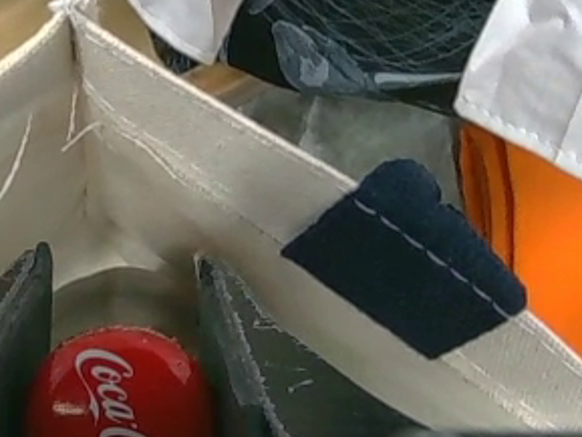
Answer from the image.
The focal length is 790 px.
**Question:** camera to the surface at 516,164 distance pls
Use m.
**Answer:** 0.39 m

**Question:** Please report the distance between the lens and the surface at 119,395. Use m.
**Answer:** 0.10 m

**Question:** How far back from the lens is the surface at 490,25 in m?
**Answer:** 0.20 m

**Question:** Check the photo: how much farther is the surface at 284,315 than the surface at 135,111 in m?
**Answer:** 0.05 m

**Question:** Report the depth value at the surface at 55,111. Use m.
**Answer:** 0.16 m

